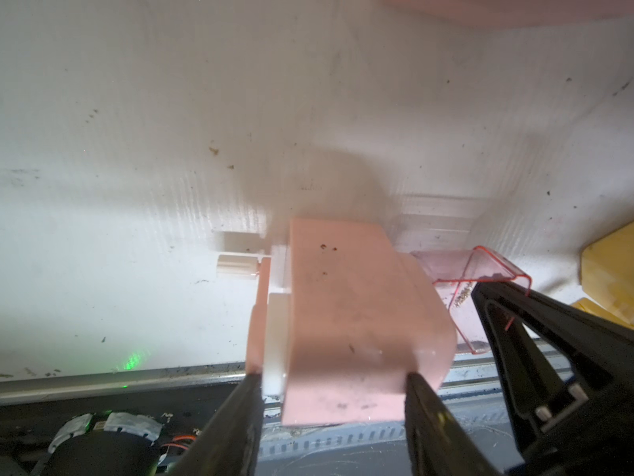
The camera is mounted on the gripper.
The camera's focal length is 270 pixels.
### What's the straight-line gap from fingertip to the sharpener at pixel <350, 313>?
0.027 m.

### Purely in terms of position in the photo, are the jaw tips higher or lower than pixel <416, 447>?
Higher.

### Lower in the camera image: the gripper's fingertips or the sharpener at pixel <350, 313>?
The gripper's fingertips.

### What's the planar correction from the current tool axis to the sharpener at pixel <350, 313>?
Right 0.006 m and up 0.026 m.

